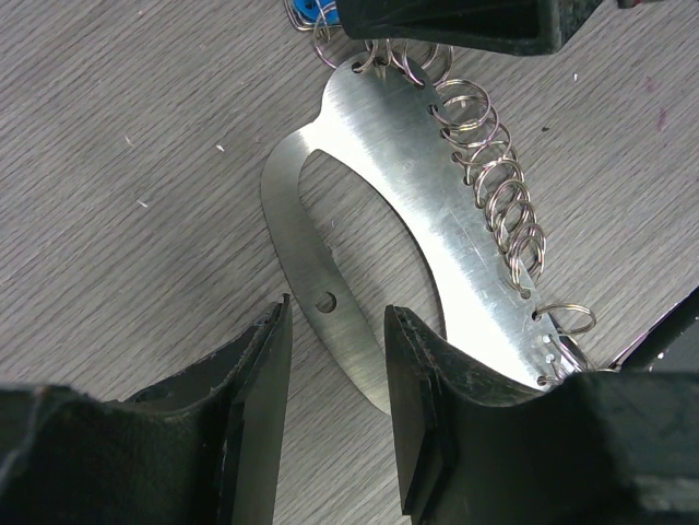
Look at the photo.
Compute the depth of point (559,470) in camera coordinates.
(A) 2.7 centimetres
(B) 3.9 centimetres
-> (B)
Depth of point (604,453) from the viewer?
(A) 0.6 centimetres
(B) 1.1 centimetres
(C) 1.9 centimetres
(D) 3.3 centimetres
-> (D)
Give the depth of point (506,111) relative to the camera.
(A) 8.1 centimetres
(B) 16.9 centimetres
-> (B)
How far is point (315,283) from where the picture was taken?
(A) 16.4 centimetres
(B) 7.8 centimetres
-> (A)
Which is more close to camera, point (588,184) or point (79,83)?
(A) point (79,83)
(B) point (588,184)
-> (A)
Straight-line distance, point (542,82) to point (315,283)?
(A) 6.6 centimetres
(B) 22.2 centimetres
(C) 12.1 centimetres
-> (C)
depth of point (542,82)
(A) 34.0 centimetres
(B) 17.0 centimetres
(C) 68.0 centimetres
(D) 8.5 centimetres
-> (B)
